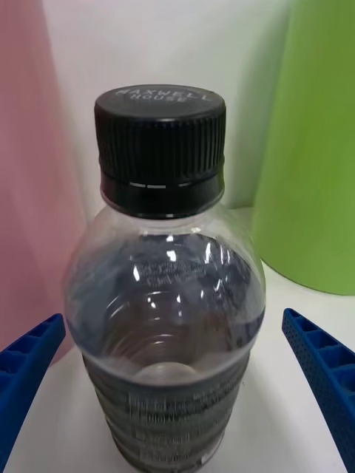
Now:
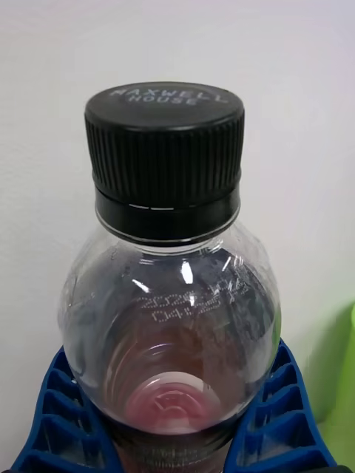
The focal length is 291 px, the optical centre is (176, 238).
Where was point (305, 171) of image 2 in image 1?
out of view
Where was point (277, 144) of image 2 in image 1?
out of view
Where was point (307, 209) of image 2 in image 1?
out of view
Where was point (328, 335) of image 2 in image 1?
[272, 36]
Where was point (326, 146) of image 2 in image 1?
out of view
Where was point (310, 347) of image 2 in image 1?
[242, 49]
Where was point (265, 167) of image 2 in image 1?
out of view
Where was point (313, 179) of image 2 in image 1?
out of view
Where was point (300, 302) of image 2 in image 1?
out of view
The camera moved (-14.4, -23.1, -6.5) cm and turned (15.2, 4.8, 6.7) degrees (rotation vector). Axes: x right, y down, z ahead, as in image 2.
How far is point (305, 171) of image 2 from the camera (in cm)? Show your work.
Same point in image 1: out of view, so can't triangulate
Depth ≈ 24.7 cm
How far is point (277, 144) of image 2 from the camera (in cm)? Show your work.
Same point in image 1: out of view, so can't triangulate
Depth ≈ 22.7 cm
